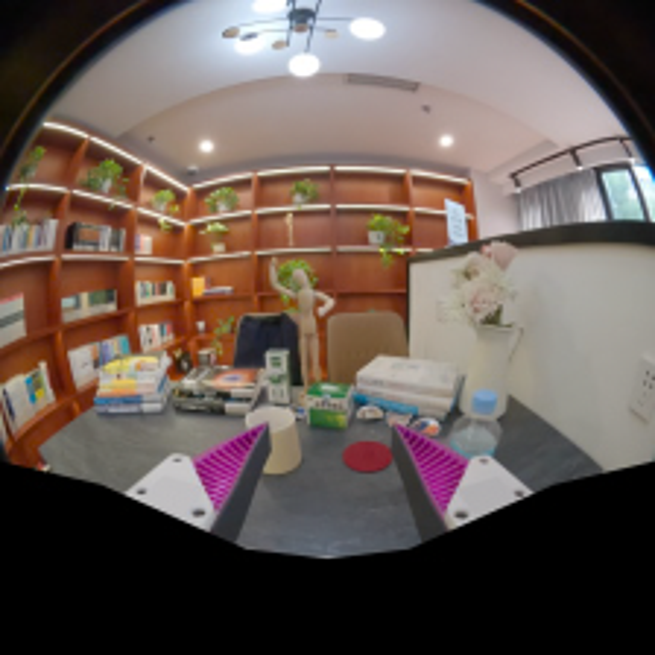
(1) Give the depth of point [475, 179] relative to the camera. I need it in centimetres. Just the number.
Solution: 208
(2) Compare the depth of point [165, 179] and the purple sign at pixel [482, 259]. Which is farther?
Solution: No purple sign in this image
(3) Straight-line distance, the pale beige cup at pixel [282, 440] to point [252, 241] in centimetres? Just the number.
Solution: 228
